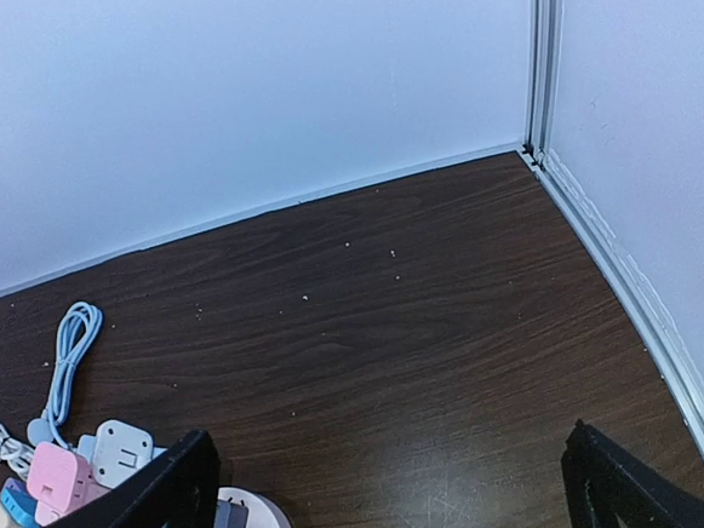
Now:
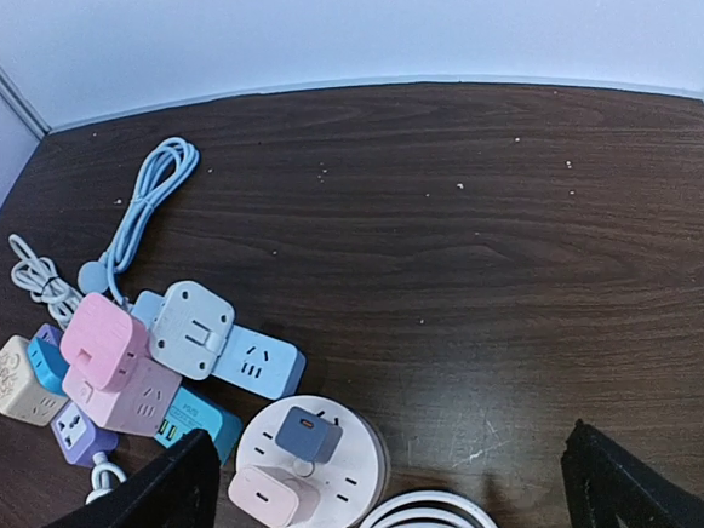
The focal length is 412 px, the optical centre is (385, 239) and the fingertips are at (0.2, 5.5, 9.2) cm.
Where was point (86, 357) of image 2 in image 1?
[48, 491]
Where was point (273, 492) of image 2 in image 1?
out of view
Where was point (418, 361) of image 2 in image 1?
[298, 444]
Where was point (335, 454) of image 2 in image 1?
[247, 527]
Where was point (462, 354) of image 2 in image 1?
[328, 431]
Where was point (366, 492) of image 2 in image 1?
out of view
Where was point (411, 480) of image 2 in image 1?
out of view
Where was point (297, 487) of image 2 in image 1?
out of view
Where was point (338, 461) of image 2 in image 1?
out of view
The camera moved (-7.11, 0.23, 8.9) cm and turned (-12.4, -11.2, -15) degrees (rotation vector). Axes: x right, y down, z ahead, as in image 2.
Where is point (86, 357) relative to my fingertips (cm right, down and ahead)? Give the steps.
Same point in image 1: (48, 491)
Lens distortion: too large to triangulate
Depth ≈ 21.8 cm
Right of the camera ≈ -20.1 cm
Down from the camera ≈ 7.9 cm
From the fingertips = (right, down, depth) − fingertips = (-20.1, 7.9, 21.8) − (0.2, 5.5, 9.2) = (-20.3, 2.4, 12.6) cm
If I closed now, would that point be between the fingertips? no
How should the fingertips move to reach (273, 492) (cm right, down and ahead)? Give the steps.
Same point in image 1: out of view, so can't triangulate
Depth ≈ 19.6 cm
Right of the camera ≈ -6.3 cm
Down from the camera ≈ 14.2 cm
From the fingertips = (right, down, depth) − fingertips = (-6.3, 14.2, 19.6) − (0.2, 5.5, 9.2) = (-6.5, 8.7, 10.4) cm
If I closed now, would that point be between the fingertips? no
